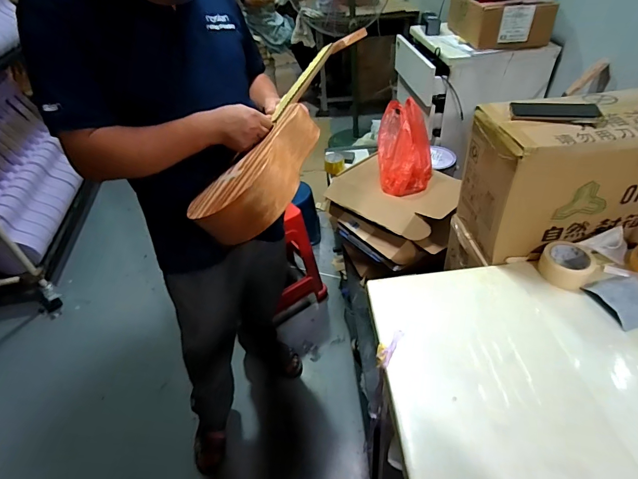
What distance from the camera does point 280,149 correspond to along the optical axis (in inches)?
27.17

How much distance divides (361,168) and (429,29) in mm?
588

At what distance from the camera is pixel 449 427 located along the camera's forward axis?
1.898 feet

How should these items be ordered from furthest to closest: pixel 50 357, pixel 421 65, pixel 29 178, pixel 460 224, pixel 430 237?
1. pixel 29 178
2. pixel 50 357
3. pixel 421 65
4. pixel 430 237
5. pixel 460 224

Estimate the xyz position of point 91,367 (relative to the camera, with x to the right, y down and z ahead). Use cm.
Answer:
(-90.7, 51.5, 163.5)

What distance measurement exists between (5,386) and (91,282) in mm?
513

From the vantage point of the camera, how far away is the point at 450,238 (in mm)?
1027

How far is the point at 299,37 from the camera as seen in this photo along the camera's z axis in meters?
2.597

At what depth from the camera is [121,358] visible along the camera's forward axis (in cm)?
162.5

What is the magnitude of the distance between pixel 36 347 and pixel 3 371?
132 mm

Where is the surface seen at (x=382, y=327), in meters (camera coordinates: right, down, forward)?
(0.124, 0.169, 0.727)

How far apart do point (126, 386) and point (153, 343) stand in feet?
0.573

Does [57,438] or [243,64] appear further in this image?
[57,438]

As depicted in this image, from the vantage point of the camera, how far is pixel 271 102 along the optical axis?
0.831m

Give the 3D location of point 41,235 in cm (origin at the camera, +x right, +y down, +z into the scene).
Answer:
(-123.2, -1.8, 183.5)

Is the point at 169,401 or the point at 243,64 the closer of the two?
the point at 243,64

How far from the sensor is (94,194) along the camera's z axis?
2.412 m

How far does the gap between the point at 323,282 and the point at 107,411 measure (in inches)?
37.05

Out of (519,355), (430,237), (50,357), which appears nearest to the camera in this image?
(519,355)

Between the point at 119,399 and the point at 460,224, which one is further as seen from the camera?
the point at 119,399

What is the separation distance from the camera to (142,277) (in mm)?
1911

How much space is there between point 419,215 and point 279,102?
48.0cm

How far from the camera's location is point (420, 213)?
3.513 feet
